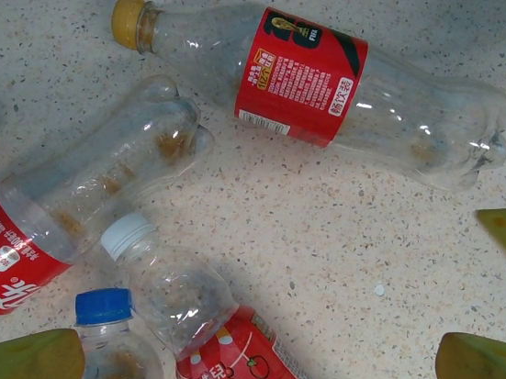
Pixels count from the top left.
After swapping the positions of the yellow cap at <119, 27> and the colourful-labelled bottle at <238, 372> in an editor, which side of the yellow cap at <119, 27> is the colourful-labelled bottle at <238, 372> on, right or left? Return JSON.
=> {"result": "left"}
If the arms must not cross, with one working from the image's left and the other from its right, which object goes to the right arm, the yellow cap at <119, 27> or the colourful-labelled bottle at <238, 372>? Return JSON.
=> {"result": "the colourful-labelled bottle"}
